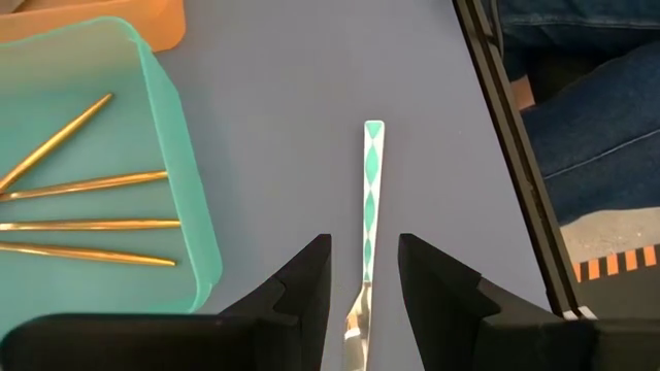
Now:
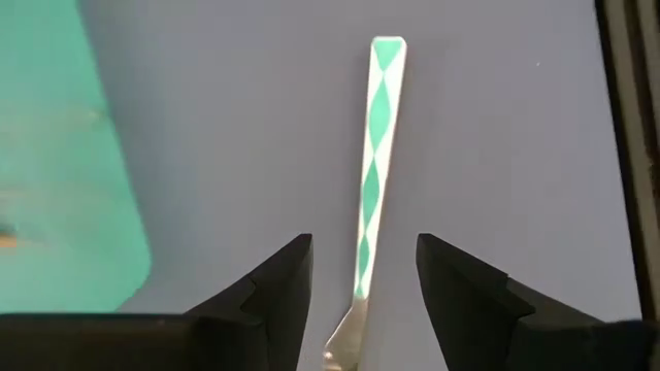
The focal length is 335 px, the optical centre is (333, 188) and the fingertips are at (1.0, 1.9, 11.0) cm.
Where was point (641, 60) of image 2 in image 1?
[517, 136]
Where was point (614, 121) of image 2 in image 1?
[508, 164]
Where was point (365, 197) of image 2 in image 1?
[366, 215]
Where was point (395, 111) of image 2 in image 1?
[381, 162]
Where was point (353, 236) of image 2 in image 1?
[360, 239]
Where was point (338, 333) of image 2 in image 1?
[355, 306]
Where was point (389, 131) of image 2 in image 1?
[378, 173]
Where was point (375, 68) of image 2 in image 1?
[368, 137]
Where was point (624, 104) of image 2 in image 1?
[511, 155]
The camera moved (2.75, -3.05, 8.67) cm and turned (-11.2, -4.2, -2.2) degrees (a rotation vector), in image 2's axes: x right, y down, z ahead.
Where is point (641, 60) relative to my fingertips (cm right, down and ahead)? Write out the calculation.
Match in image 1: (517, 136)
Lens distortion: small
Without the rotation = (517, 136) rotated by (11.2, 4.2, 2.2) degrees = (564, 70)
Shift in x = 564 − 641 = -77 px
Pixels from centre = 564 − 333 = 231 px
Depth = (focal length × move right − pixels from centre × move ahead) ÷ shift = (335 × 2.75 − 231 × 8.67) ÷ (-77) = (921.25 − 2002.77) ÷ (-77) = -1081.52 ÷ (-77) = 14.0 cm
Right of the camera ≈ 13.1 cm
Down from the camera ≈ -5.4 cm
Offset = (right, down, depth) − fingertips = (13.1, -5.4, 14.0) − (1.0, 1.9, 11.0) = (12.1, -7.3, 3.0) cm
Would closing now pinch that exact spot? no
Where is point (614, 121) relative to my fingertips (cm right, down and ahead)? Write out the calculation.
Match in image 1: (508, 164)
Lens distortion: small
Without the rotation = (508, 164) rotated by (11.2, 4.2, 2.2) degrees = (549, 102)
Shift in x = 549 − 614 = -65 px
Pixels from centre = 549 − 333 = 216 px
Depth = (focal length × move right − pixels from centre × move ahead) ÷ shift = (335 × 2.75 − 216 × 8.67) ÷ (-65) = (921.25 − 1872.72) ÷ (-65) = -951.47 ÷ (-65) = 14.6 cm
Right of the camera ≈ 12.4 cm
Down from the camera ≈ -3.0 cm
Offset = (right, down, depth) − fingertips = (12.4, -3.0, 14.6) − (1.0, 1.9, 11.0) = (11.4, -4.9, 3.6) cm
Would closing now pinch that exact spot? no
